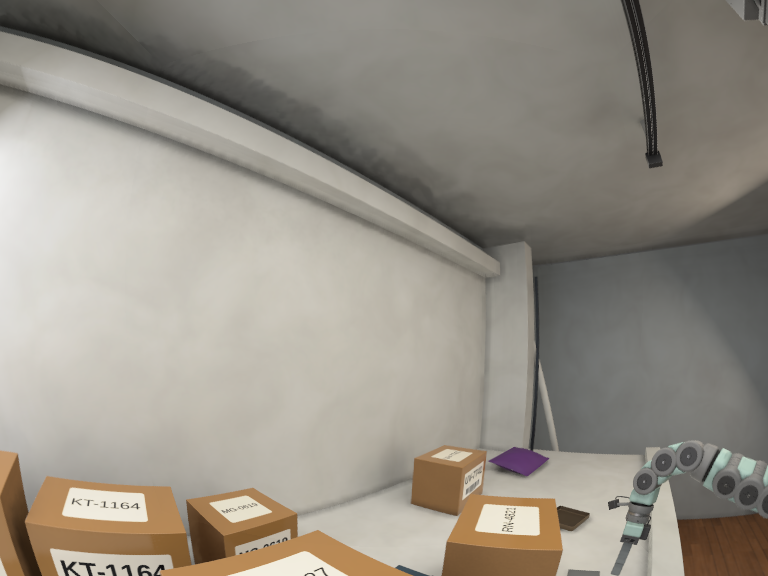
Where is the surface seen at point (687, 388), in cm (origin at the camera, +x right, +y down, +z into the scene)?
(254.9, 84.4, 184.1)

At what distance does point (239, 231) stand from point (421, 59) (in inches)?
33.17

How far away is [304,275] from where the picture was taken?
1.179 m

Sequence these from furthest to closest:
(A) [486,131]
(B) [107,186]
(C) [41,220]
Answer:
1. (A) [486,131]
2. (B) [107,186]
3. (C) [41,220]

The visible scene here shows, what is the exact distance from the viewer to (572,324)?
271.1 cm

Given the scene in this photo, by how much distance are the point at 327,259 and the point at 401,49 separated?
0.822 m

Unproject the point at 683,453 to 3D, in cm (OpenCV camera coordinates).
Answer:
(66.3, 36.6, 44.7)

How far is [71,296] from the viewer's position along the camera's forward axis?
1.916 feet

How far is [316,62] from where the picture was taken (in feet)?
3.112

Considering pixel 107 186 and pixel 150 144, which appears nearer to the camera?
pixel 107 186

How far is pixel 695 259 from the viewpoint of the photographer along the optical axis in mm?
1962

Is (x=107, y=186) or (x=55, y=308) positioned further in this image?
(x=107, y=186)

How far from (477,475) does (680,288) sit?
2.447 metres

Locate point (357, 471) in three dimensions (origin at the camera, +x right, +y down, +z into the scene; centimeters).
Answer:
(-11.3, 78.2, 125.3)

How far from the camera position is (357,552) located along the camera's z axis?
0.415 metres

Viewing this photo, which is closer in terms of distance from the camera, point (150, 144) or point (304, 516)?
point (150, 144)

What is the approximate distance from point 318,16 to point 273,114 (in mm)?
551

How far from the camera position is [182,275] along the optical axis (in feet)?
2.762

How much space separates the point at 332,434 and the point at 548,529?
87.2 centimetres

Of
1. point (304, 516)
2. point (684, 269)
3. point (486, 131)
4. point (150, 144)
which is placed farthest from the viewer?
point (684, 269)

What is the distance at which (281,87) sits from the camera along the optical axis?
3.494 feet

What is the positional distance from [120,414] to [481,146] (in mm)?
1708

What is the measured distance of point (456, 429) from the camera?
186.4 cm
